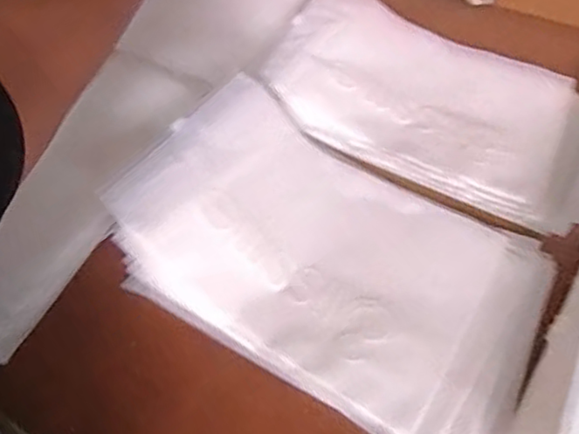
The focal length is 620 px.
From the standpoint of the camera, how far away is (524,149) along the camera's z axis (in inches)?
21.40

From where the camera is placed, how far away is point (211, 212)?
17.03 inches

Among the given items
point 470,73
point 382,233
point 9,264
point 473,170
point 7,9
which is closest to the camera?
point 7,9

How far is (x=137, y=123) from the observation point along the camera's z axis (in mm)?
512

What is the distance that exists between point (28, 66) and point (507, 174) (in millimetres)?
378

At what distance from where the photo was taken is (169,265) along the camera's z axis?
0.41 metres

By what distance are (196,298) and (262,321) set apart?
46mm

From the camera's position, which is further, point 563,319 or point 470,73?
point 470,73

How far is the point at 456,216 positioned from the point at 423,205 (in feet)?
0.08

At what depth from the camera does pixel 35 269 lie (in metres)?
0.42

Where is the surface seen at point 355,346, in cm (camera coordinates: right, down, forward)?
(4.0, 8.1, 41.7)

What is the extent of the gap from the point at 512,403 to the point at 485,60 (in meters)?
0.33

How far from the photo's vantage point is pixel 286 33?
0.57 metres

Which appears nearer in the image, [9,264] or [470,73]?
[9,264]

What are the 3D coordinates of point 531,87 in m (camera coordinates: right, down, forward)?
(0.212, -0.117, 0.588)

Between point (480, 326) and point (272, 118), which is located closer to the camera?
point (480, 326)

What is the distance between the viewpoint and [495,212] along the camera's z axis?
50.3cm

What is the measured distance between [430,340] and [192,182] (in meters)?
0.19

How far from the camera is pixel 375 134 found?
0.54 metres

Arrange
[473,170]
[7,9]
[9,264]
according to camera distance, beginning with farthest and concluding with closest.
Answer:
[473,170], [9,264], [7,9]

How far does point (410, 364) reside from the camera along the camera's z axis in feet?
1.36

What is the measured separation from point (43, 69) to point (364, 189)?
25.9 centimetres

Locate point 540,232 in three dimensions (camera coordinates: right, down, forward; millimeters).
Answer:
(179, 9, 491)
